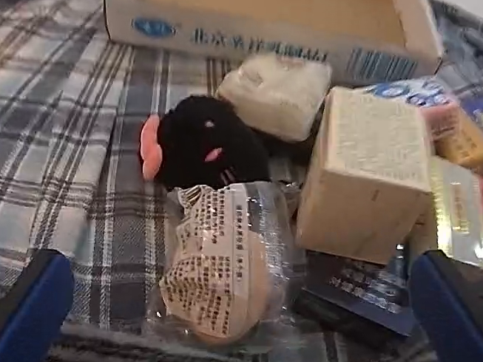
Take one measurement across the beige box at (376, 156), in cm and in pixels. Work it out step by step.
True size ≈ 6.9 cm
Endpoints: (351, 258), (390, 100)
Size in the image = √((390 − 351)² + (258 − 100)²) = 163 px
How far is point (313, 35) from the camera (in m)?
0.291
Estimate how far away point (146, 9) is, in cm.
29.3
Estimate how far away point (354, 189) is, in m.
0.160
